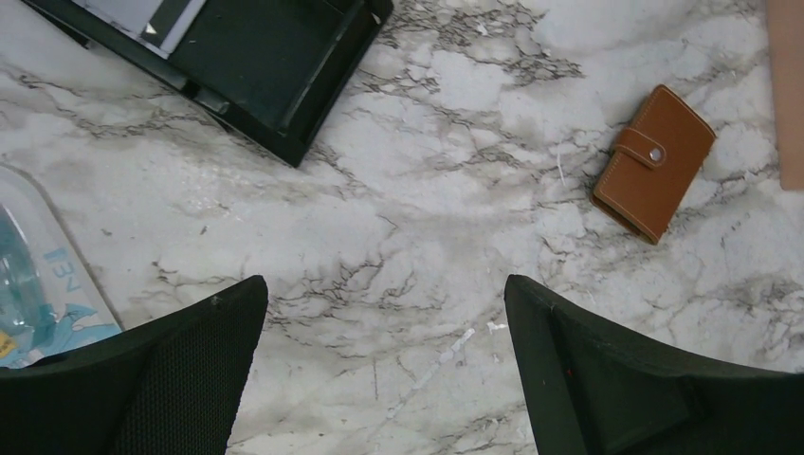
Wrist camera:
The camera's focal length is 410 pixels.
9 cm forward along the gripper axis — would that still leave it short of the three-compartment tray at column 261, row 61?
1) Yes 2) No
1) Yes
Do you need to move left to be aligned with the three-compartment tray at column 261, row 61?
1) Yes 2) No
1) Yes
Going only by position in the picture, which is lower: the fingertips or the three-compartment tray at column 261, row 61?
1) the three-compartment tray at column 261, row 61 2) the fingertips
2) the fingertips
